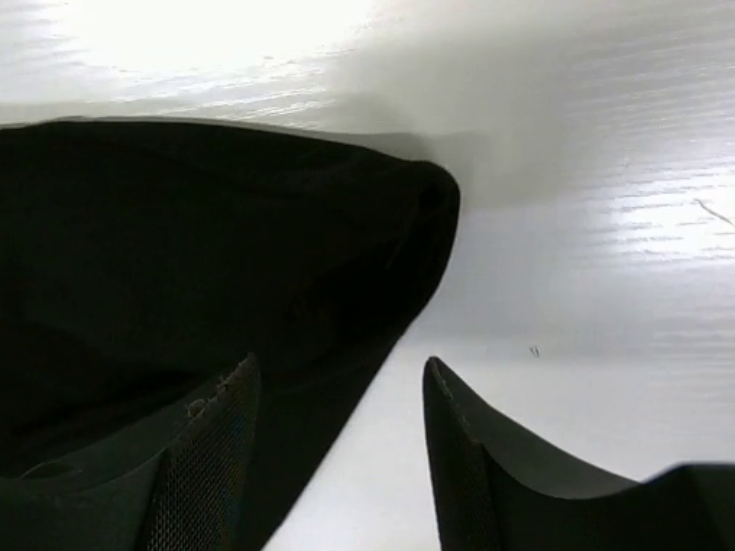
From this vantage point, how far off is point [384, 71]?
16.6 centimetres.
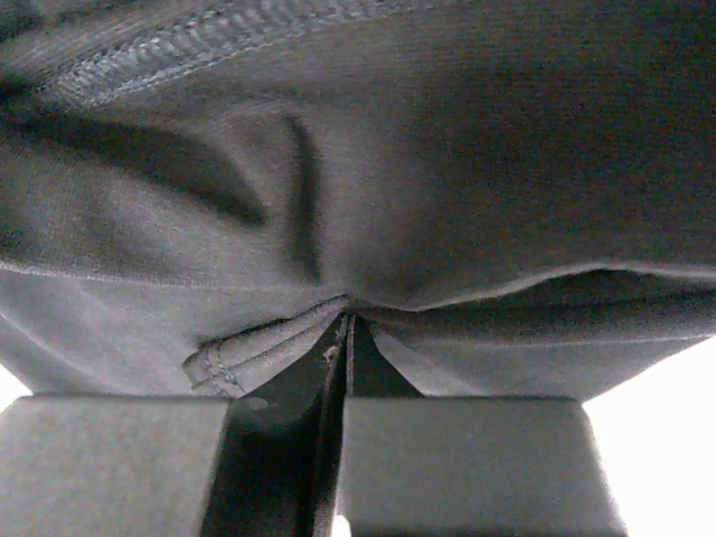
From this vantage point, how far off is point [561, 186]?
9.0 centimetres.
